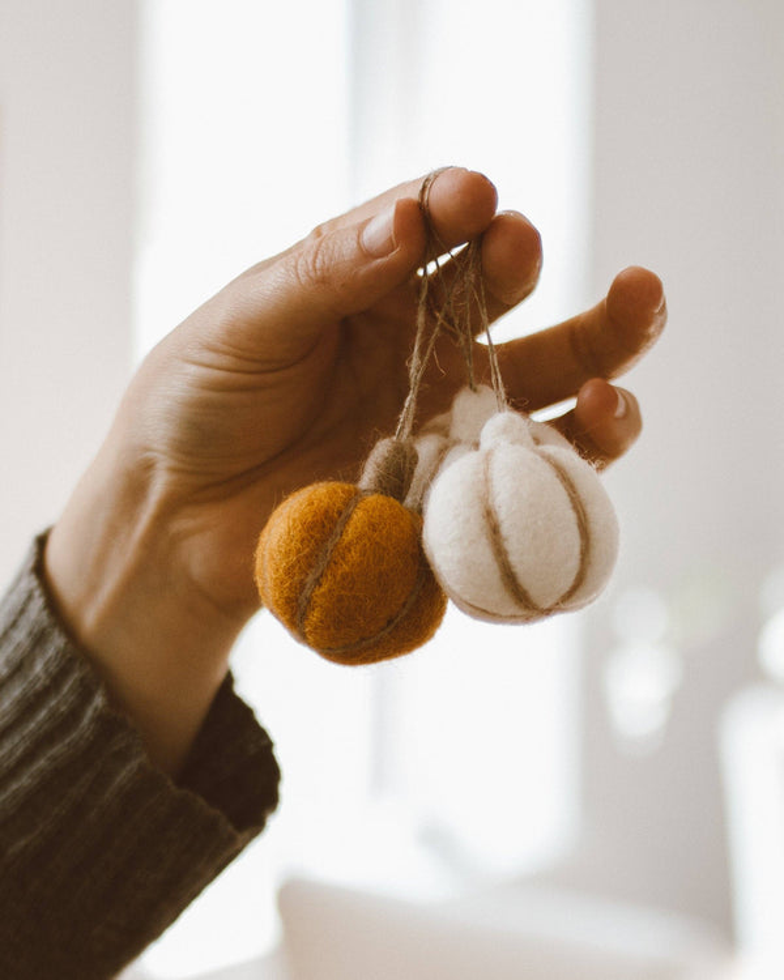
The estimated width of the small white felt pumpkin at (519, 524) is 1.7 inches.
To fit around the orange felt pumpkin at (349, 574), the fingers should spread 1.7 inches.
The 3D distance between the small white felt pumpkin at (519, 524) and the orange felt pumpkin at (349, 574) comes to 1.5 inches.
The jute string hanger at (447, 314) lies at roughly 13.7 inches from the camera.
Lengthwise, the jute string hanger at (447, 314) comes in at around 2.5 inches.
